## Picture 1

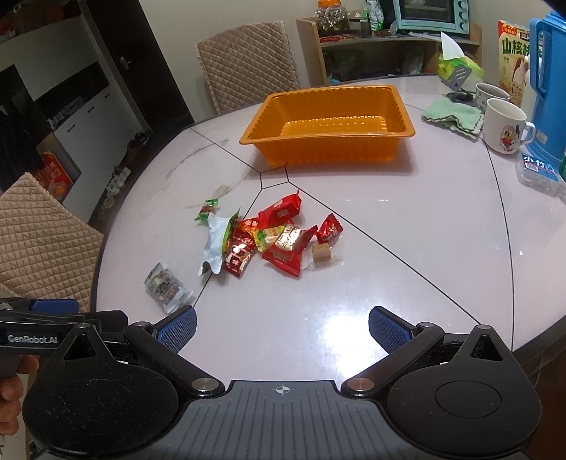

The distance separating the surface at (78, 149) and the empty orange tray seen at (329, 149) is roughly 2469 mm.
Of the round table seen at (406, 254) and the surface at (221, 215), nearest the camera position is the round table seen at (406, 254).
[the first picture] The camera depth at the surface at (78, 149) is 1762 mm.
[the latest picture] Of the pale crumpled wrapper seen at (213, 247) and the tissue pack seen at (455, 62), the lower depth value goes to the pale crumpled wrapper.
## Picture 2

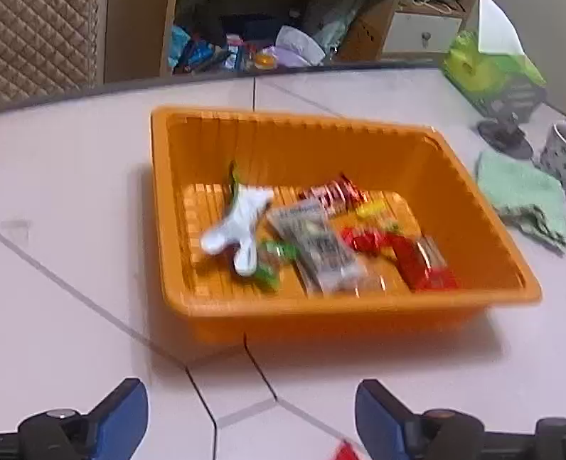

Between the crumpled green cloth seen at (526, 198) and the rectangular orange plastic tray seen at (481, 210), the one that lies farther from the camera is the crumpled green cloth.
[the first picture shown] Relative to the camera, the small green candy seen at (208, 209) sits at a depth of 406 mm.
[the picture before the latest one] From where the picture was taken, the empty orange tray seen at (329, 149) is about 399 mm away.
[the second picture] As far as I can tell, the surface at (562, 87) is 1209 mm from the camera.
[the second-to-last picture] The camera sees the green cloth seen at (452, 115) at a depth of 391 mm.
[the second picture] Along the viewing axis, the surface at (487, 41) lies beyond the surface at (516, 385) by 317 mm.
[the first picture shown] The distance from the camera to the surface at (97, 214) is 1945 mm.
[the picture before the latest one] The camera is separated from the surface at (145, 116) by 2739 mm.
